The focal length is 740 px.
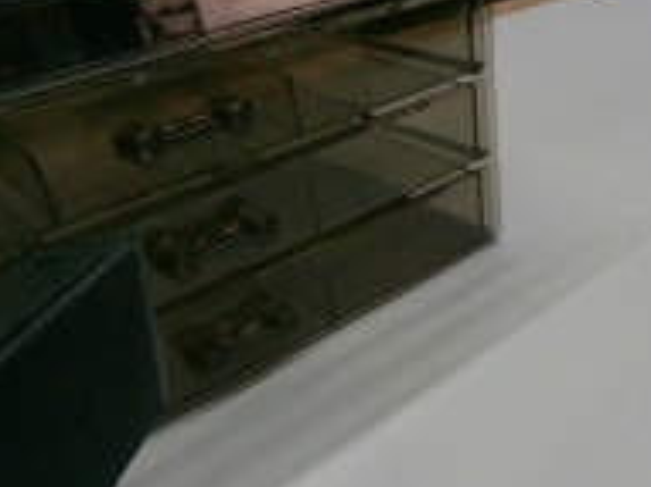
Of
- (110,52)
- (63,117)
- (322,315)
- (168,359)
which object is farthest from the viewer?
(110,52)

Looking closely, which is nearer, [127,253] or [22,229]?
[127,253]

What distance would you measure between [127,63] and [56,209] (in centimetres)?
4.0

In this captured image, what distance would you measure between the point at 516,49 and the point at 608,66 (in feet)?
0.26

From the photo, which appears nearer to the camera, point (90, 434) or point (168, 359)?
point (90, 434)

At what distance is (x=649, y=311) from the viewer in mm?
241

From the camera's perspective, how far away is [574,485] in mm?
184

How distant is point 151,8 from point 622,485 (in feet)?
0.83

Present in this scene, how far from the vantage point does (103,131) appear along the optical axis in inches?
7.71

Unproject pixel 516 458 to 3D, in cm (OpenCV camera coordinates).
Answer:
(5.2, 5.9, 19.6)

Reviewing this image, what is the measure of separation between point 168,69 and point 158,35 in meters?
0.13

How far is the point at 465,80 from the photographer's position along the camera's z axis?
0.26m

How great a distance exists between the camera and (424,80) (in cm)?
24.9

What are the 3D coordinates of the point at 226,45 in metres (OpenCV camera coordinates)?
(-0.025, -0.052, 0.206)

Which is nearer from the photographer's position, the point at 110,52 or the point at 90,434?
the point at 90,434

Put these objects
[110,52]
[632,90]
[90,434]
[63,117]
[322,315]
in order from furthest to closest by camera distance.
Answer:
[632,90] > [110,52] > [322,315] > [63,117] > [90,434]

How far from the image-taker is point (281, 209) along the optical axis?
9.15 inches

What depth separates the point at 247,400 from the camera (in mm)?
238

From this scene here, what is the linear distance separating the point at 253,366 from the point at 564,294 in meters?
0.11

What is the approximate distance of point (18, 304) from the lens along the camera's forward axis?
0.08 metres

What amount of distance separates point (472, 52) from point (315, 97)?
65mm

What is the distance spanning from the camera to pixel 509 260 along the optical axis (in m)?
0.28

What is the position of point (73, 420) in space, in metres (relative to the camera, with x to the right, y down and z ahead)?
(-0.024, 0.018, 0.078)
